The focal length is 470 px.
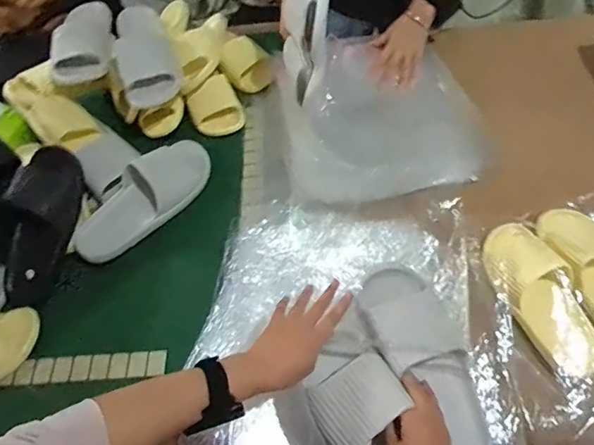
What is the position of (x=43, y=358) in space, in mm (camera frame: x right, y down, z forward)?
(-395, 212, 755)

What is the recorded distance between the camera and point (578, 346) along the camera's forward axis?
2.082 ft

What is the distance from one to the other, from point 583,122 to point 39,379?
1100 mm

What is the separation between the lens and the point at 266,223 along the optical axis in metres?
0.810

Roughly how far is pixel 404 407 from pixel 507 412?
205 mm

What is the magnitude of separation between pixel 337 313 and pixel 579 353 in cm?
34.5

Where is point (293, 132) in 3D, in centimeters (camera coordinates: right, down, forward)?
(-0.6, -17.5, 91.3)

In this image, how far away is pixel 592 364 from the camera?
634 mm

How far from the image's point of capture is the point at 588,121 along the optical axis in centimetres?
94.3

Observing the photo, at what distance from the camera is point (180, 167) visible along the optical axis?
86.4 cm

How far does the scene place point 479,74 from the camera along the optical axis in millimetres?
1074

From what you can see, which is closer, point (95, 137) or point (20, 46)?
point (95, 137)

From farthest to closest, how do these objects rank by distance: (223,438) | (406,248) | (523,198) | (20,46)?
(20,46)
(523,198)
(406,248)
(223,438)

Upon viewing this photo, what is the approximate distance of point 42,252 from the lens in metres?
0.808

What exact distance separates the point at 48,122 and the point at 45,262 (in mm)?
295

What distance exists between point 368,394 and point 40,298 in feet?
1.859

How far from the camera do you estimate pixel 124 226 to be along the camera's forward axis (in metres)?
0.832

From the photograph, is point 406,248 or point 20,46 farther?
point 20,46

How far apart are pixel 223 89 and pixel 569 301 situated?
2.345 ft

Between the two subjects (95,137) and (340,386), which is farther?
(95,137)

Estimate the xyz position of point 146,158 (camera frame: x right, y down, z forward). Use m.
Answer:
(-0.267, -0.115, 0.854)

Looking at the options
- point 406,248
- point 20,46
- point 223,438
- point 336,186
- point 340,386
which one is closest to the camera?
point 340,386

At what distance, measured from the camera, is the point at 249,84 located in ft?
3.152
